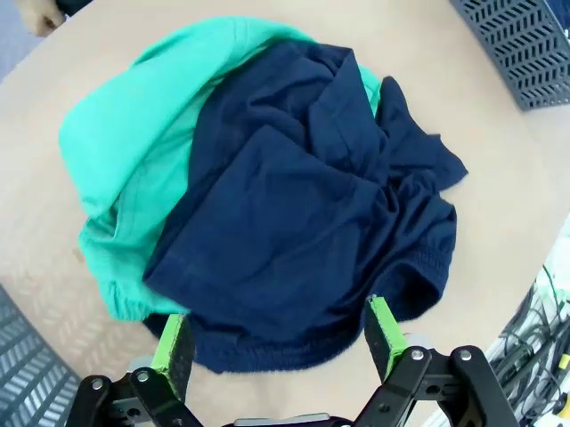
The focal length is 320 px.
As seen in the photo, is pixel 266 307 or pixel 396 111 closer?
pixel 266 307

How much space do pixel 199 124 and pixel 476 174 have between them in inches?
12.19

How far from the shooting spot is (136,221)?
15.4cm

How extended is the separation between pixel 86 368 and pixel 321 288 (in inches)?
8.83

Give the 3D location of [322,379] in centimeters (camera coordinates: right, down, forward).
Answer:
(3.7, 15.7, 28.2)

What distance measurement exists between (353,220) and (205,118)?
0.384 ft

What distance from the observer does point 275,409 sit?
272 millimetres

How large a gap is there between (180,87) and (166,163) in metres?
0.039

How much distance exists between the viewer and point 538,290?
549 mm

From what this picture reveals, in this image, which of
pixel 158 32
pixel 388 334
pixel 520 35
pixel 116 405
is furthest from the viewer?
pixel 520 35

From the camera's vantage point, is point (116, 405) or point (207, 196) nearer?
point (116, 405)

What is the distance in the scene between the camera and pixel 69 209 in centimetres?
22.7

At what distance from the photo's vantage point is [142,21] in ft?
0.771

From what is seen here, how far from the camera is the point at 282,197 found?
0.183 m

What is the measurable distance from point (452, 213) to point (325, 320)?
0.152 metres

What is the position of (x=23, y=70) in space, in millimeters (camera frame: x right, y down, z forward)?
(-247, -138, 208)

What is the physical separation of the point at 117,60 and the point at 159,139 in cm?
15.5

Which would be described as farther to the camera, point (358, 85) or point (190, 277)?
point (358, 85)

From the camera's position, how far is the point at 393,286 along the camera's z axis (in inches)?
9.82

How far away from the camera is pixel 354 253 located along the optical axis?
0.219 meters

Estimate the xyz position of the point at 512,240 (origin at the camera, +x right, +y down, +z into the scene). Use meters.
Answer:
(0.293, 0.031, 0.340)

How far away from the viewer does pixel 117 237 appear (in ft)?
0.503

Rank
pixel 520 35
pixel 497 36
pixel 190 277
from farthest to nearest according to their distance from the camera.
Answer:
pixel 497 36 > pixel 520 35 > pixel 190 277
